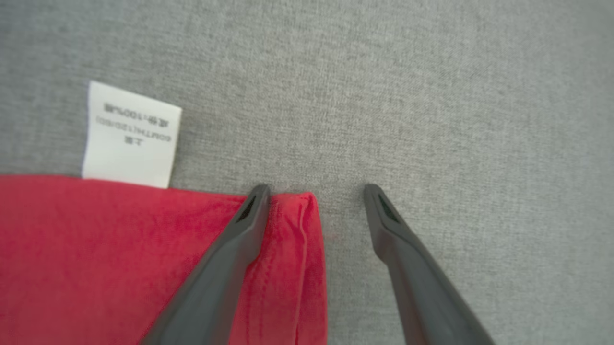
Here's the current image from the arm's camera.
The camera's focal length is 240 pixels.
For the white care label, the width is 2.9 centimetres.
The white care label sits 7.9 centimetres from the camera.
